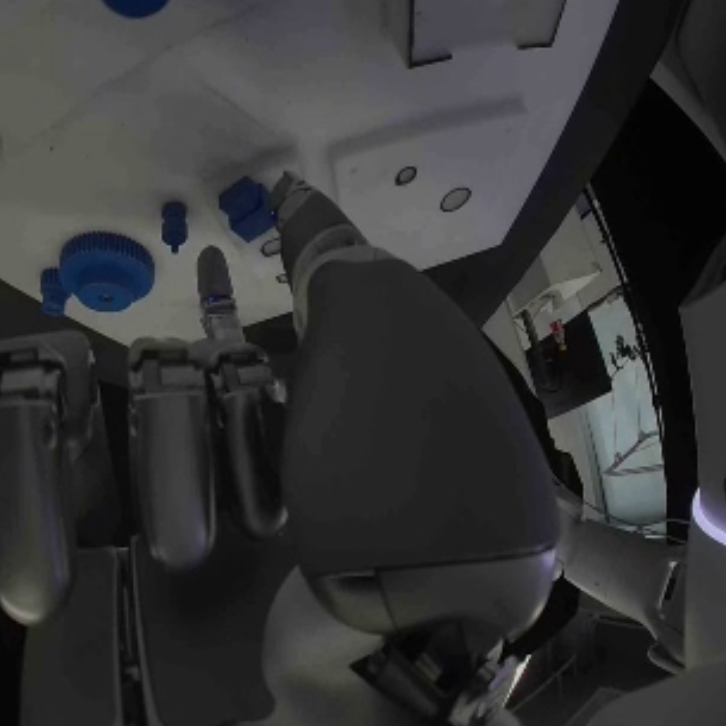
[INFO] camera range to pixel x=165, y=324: 25 centimeters
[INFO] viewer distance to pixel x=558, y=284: 129 centimeters
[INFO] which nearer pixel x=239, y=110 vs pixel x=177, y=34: pixel x=177, y=34
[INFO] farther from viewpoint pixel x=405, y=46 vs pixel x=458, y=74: pixel x=458, y=74
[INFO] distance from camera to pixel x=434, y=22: 9 centimeters
